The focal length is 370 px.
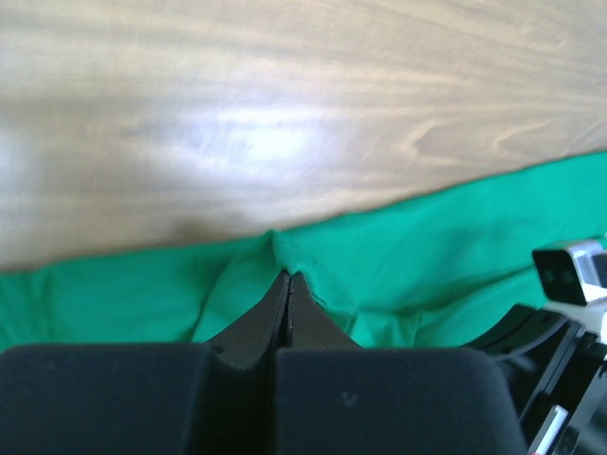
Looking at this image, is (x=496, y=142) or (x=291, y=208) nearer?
(x=291, y=208)

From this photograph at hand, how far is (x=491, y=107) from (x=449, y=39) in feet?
0.25

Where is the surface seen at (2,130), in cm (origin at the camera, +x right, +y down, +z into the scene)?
(-11.6, -3.9, 14.1)

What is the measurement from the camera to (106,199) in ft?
0.54

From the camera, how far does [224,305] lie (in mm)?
195

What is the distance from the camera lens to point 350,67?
0.22m

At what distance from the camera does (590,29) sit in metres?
0.37

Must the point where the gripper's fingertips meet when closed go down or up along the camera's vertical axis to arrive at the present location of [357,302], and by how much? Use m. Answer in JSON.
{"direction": "down", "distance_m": 0.030}

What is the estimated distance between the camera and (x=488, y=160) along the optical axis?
31.8 cm

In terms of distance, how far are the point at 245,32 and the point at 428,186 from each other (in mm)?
170

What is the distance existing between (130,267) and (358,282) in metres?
0.14

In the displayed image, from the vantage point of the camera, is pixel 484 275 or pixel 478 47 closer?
pixel 478 47

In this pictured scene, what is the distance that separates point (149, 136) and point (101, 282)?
70 mm

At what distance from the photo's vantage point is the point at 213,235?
19.6 centimetres

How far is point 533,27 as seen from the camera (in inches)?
12.42

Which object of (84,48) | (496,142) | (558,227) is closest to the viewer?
(84,48)

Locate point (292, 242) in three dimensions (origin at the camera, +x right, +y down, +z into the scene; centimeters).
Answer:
(-0.8, 0.6, 21.3)

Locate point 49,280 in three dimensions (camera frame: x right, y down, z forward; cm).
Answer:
(-10.7, 2.0, 15.4)

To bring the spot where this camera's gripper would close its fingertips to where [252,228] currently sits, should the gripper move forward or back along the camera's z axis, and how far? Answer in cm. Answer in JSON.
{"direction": "forward", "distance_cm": 5.9}

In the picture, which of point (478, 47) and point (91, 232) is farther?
point (478, 47)

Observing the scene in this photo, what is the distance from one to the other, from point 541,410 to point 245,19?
0.862 feet

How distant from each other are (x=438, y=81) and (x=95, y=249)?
0.24m

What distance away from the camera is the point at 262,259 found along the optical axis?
20.0 cm

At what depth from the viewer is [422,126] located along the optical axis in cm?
26.5

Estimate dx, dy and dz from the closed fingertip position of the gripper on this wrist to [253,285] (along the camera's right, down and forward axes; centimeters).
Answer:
(-2.1, 0.9, 4.6)

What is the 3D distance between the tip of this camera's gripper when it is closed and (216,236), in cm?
6.6

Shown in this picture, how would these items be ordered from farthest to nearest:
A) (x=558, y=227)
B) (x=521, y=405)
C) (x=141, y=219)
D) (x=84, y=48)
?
(x=558, y=227), (x=521, y=405), (x=141, y=219), (x=84, y=48)
